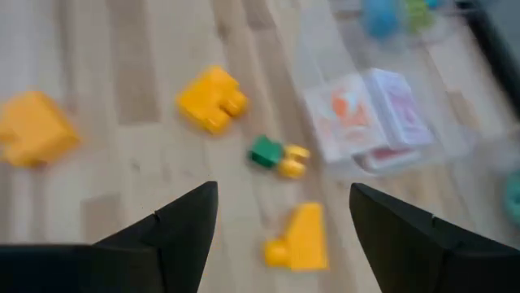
Operator: How much lateral travel brings the tool tip in line with the small yellow plastic brick near (298, 238)? Give it in metres.
Robot: Right: 0.027 metres
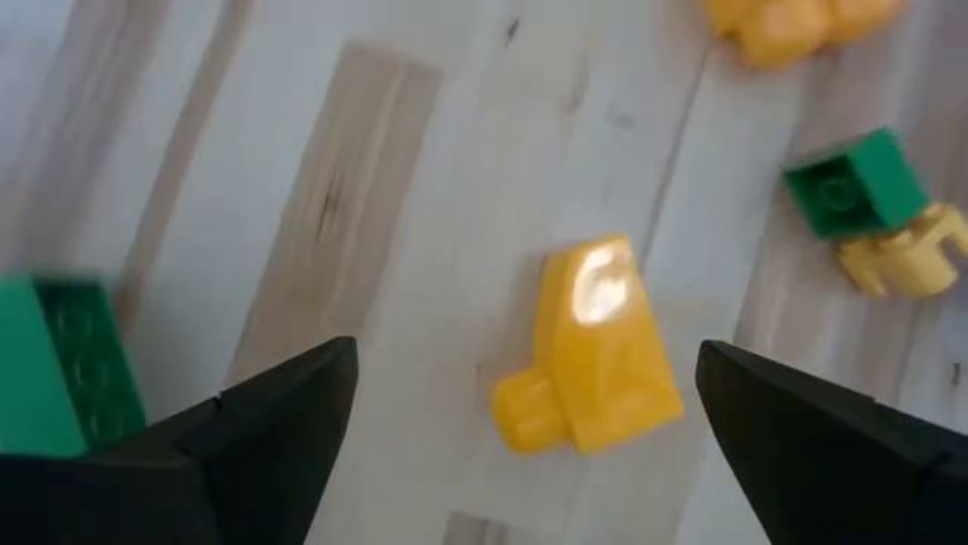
Operator: How much lateral travel brings the tool tip in line with the small yellow brick near (596, 364)? Give it in metres.
Robot: Right: 0.026 metres
